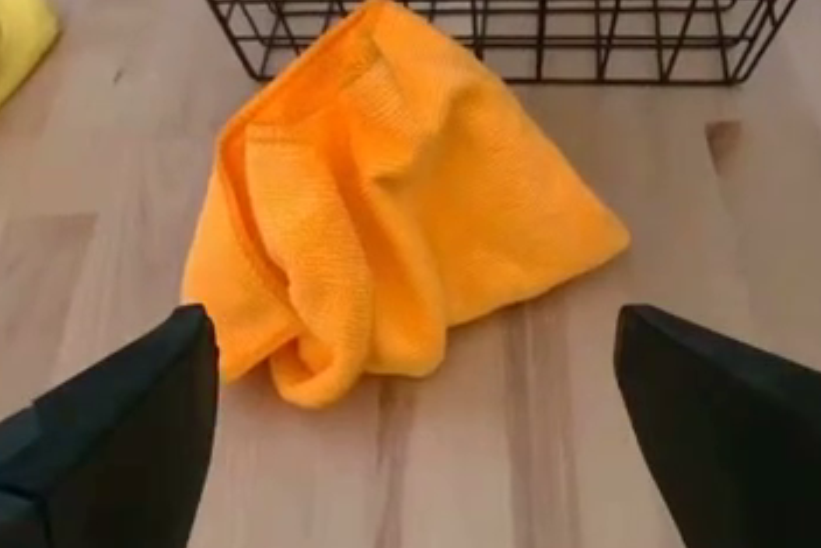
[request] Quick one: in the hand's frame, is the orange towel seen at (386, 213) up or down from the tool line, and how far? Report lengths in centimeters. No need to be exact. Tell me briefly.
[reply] Shift 3 centimeters down.
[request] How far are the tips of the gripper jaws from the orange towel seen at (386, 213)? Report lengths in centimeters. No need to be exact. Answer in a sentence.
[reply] The orange towel seen at (386, 213) lies roughly 15 centimeters from the fingertips.
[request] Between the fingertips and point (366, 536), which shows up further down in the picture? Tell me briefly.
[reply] Point (366, 536) is further down in the picture.
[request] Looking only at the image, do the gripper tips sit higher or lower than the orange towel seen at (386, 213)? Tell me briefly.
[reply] The gripper tips are lower in the image.
